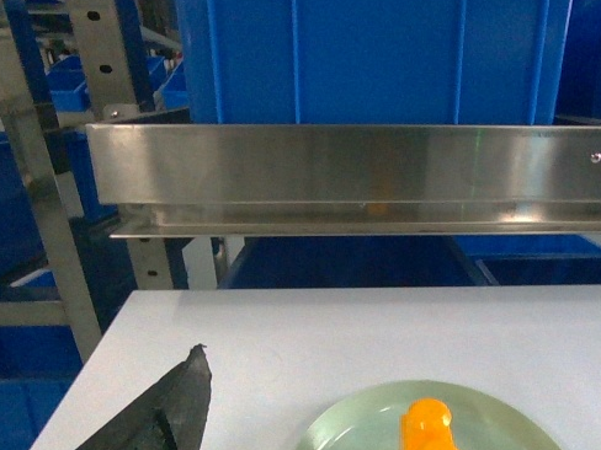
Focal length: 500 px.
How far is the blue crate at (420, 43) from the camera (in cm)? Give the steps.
True size: about 30.9 cm
Edge pixels: (184, 43), (563, 43)
Size in the image = 563 - 184 = 379 px
Depth = focal length * true size / size in the image = 500 * 30.9 / 379 = 40.8 cm
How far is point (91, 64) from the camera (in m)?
0.508
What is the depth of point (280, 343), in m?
0.438
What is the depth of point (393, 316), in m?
0.474
